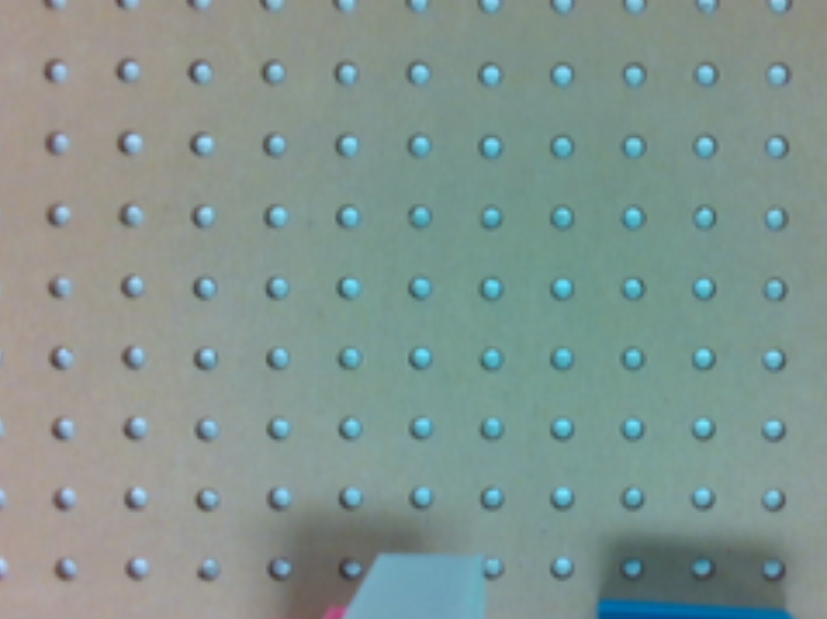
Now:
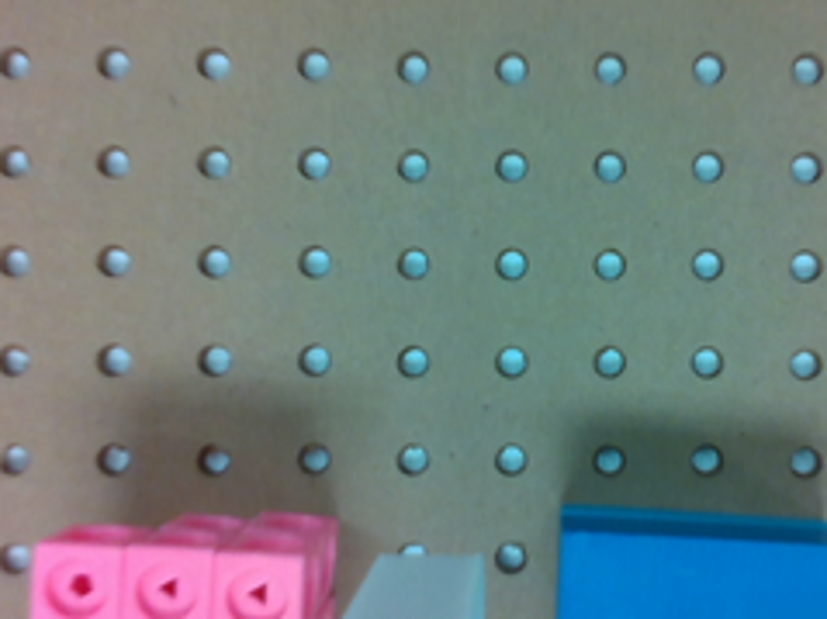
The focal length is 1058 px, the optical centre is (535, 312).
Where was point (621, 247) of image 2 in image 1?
[640, 414]
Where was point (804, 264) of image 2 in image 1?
[772, 425]
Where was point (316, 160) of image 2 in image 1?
[422, 352]
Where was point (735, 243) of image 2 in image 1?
[722, 412]
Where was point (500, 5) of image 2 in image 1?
[553, 242]
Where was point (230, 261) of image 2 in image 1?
[361, 425]
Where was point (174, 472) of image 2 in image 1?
[323, 576]
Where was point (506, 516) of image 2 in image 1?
[559, 608]
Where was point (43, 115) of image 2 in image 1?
[228, 323]
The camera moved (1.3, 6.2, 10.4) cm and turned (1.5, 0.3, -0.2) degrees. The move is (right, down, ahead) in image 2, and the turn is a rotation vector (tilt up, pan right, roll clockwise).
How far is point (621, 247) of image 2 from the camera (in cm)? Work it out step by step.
Same point in image 1: (640, 414)
Lens distortion: small
Without the rotation = (640, 414) rotated by (-1.5, -0.3, 0.2) degrees = (634, 442)
Shift in y = 442 - 247 = 195 px
Pixels from centre = 442 - 312 = 130 px
Depth = (focal length * move down - pixels from centre * move ahead) / shift = (1058 * 6.2 - 130 * 10.4) / 195 = (6559.6 - 1352) / 195 = 5207.6 / 195 = 26.7 cm
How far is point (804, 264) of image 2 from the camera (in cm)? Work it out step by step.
Same point in image 1: (772, 425)
Lens distortion: small
Without the rotation = (772, 425) rotated by (-1.5, -0.3, 0.2) degrees = (766, 454)
Shift in y = 454 - 264 = 190 px
Pixels from centre = 454 - 312 = 142 px
Depth = (focal length * move down - pixels from centre * move ahead) / shift = (1058 * 6.2 - 142 * 10.4) / 190 = (6559.6 - 1476.8) / 190 = 5082.8 / 190 = 26.8 cm
